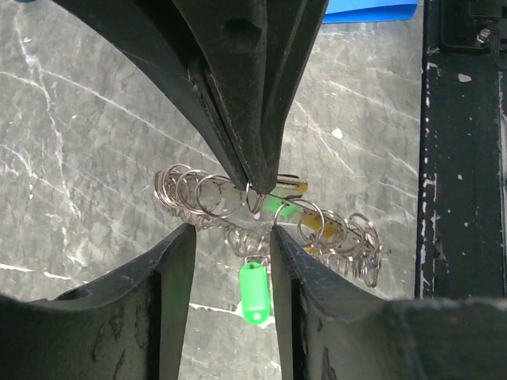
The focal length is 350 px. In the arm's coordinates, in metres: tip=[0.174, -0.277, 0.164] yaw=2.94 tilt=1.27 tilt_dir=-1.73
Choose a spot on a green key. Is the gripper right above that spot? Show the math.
Green key: at (254, 293)
Where the gripper would land: (265, 277)
Gap right in the picture ≈ -0.008 m
Gap up in the picture ≈ -0.013 m
Picture right, in the arm's axes = (cos(yaw), sin(yaw)) = (cos(2.94), sin(2.94)) = (-0.980, 0.200)
Picture up, in the arm's axes = (-sin(yaw), cos(yaw)) = (-0.200, -0.980)
Move = gap right * picture right + gap up * picture up = -0.008 * (-0.980, 0.200) + (-0.013) * (-0.200, -0.980) = (0.010, 0.011) m
New position = tip + move = (0.174, -0.277) + (0.010, 0.011) = (0.184, -0.266) m
Length of the move = sqrt(0.010^2 + 0.011^2) = 0.015 m
Lined up (within 0.02 m)? 0.015 < 0.02, so yes
